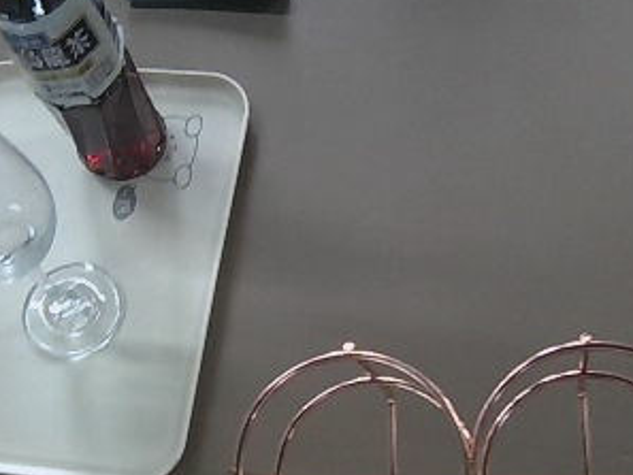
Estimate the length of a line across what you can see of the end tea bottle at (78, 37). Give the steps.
Physical size ≈ 5.8 cm
Edge pixels: (27, 70), (112, 17)
Apparent size = √((112 − 27)² + (70 − 17)²) = 100 px
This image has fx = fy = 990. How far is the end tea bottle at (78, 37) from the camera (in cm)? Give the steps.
Distance from the camera = focal length × physical size / apparent size = 990 × 5.8 / 100 = 57.4 cm
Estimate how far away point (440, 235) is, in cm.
65.2
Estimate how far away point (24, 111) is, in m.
0.726
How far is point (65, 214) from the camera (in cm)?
69.1
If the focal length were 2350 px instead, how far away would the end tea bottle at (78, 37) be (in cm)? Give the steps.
Distance from the camera = focal length × physical size / apparent size = 2350 × 5.8 / 100 = 136.3 cm
